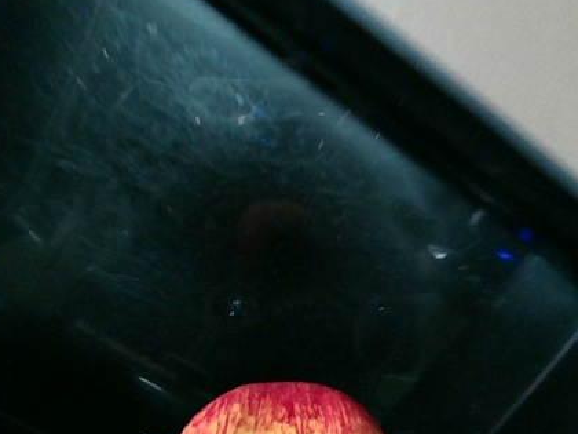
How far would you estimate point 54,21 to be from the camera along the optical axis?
0.729ft

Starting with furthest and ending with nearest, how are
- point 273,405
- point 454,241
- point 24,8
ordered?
1. point 454,241
2. point 24,8
3. point 273,405

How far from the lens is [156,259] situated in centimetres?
24.5

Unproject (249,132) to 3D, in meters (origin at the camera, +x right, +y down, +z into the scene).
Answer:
(-0.017, -0.036, 0.234)

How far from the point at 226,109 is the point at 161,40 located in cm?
3.7

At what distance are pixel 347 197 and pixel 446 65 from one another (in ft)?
0.23

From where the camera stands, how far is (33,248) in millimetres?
243

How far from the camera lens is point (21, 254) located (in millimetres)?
243

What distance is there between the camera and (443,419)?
26.8 centimetres

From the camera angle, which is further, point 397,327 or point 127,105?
point 397,327

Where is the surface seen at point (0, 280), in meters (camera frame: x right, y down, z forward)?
(-0.130, 0.029, 0.246)

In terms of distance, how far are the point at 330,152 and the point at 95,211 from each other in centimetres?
10.7

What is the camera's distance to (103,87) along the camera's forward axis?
228 millimetres

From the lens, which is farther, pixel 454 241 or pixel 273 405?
pixel 454 241

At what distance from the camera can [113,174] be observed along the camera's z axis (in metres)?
0.24

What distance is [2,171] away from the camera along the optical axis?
0.772 ft

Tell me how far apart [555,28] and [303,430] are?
0.664 feet

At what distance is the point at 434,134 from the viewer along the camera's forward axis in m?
0.24

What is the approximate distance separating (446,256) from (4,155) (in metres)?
0.20

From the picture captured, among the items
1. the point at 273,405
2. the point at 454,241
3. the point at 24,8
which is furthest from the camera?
the point at 454,241

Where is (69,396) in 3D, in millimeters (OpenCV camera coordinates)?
(-107, 87, 259)

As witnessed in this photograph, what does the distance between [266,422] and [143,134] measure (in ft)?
0.49

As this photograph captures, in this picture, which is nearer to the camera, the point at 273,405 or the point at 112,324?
the point at 273,405
